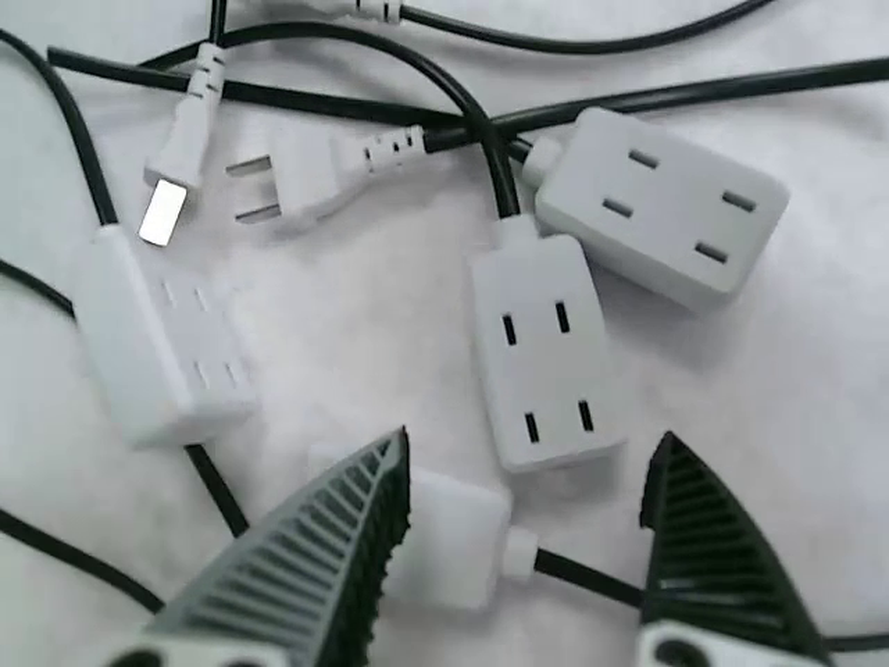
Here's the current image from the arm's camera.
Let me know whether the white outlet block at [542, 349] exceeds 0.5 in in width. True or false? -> true
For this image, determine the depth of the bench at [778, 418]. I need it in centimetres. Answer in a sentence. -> In camera coordinates, the bench at [778, 418] has a depth of 13.7 cm.
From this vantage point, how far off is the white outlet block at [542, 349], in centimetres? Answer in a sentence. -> The white outlet block at [542, 349] lies at roughly 13.7 cm from the camera.
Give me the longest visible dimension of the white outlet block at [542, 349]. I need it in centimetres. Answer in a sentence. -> The length of the white outlet block at [542, 349] is about 5.4 cm.
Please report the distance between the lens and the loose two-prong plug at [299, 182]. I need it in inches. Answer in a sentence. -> The loose two-prong plug at [299, 182] appears at a camera distance of 5.7 in.
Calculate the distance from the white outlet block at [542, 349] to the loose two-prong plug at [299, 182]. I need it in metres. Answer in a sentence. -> A string stretched from the white outlet block at [542, 349] to the loose two-prong plug at [299, 182] would measure 0.066 m.
